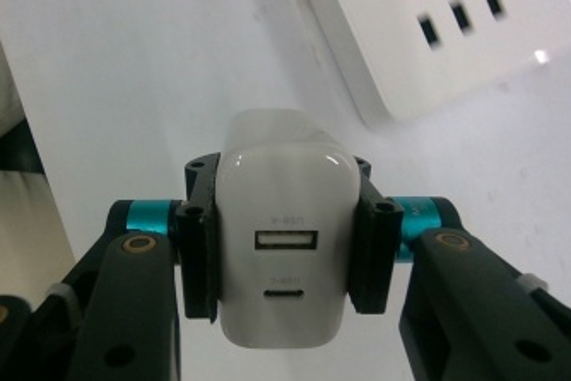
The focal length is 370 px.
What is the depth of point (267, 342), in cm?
10.1
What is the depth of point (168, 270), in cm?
6.9
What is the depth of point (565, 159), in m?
0.180
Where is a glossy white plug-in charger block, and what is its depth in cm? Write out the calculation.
Position in the image: (288, 175)
Edges: (221, 228), (351, 228)
Span in pixels = 351 - 221 = 130 px
True span ≈ 3.1 cm
Depth = focal length × true span / span in pixels = 370 × 3.1 / 130 = 8.8 cm
